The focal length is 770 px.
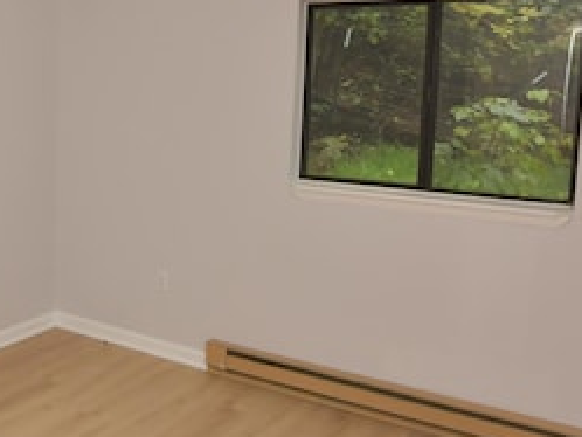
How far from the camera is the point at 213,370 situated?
4111 millimetres

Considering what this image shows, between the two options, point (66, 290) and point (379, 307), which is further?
point (66, 290)

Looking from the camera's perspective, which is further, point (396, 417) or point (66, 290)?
point (66, 290)

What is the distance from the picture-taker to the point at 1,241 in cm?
406

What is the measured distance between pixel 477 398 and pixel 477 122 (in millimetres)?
1191

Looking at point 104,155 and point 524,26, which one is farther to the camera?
point 104,155

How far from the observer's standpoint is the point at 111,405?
3.58 meters

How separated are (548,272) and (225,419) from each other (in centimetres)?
149

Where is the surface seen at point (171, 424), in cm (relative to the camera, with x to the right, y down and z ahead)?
(-54, 91, 348)

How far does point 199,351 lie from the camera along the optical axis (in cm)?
419

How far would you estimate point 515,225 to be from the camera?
348cm

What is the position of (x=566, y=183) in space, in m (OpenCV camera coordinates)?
(1.10, -0.16, 3.53)

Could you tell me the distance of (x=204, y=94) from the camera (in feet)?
13.1

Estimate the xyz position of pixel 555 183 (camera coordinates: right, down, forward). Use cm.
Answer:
(106, -16, 355)

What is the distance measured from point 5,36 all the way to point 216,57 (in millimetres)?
1137

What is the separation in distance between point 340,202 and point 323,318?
0.57 m

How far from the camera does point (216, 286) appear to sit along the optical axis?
4.12 meters

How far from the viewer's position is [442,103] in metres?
3.70

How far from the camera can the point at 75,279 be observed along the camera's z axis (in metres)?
4.51

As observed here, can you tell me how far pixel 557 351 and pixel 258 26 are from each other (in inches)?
75.9

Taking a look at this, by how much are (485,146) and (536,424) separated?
117 centimetres
